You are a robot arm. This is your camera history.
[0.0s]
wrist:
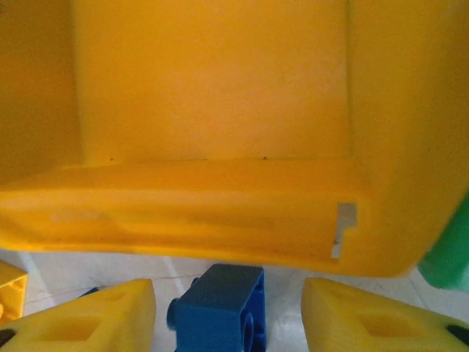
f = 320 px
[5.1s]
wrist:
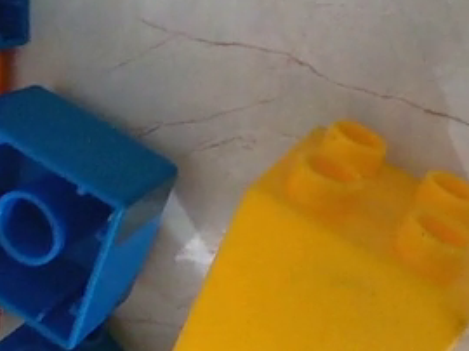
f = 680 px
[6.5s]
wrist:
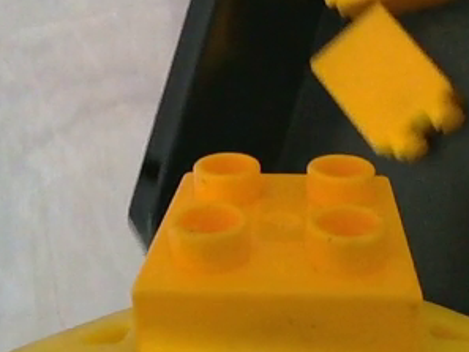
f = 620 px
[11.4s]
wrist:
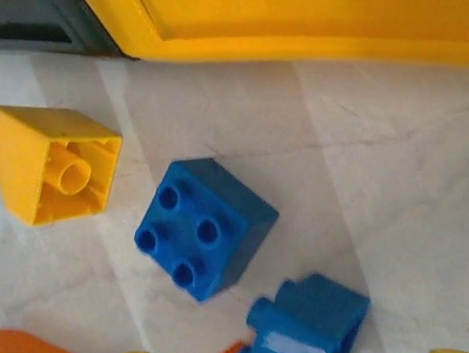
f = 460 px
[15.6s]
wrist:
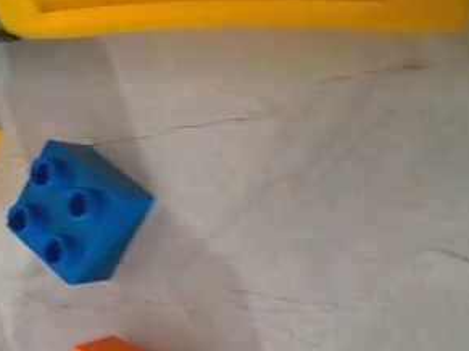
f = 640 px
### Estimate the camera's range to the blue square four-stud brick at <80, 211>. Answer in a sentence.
The estimated depth of the blue square four-stud brick at <80, 211> from the camera is 7.0 inches.

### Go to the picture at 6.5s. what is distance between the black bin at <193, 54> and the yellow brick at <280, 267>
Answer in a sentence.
The distance of the black bin at <193, 54> from the yellow brick at <280, 267> is about 4.9 inches.

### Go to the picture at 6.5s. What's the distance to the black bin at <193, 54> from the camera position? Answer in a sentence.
Relative to the camera, the black bin at <193, 54> sits at a depth of 7.2 inches.

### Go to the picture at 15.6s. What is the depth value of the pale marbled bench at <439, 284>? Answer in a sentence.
The pale marbled bench at <439, 284> has a depth from the camera of 6.1 inches.

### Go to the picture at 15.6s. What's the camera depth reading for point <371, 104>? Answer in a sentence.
The scene depth at point <371, 104> is 6.5 inches.

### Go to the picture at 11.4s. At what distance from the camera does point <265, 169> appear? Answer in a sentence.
Measured from the camera, point <265, 169> is 5.7 inches away.

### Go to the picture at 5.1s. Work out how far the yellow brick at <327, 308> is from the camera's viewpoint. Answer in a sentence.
The range from the camera to the yellow brick at <327, 308> is 3.4 inches.

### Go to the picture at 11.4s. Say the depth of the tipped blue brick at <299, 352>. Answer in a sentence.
The scene depth at the tipped blue brick at <299, 352> is 4.3 inches.

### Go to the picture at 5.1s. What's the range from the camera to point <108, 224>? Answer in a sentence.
Point <108, 224> sits 4.5 inches from the camera.

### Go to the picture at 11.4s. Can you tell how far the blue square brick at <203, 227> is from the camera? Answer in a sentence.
The range from the camera to the blue square brick at <203, 227> is 5.2 inches.

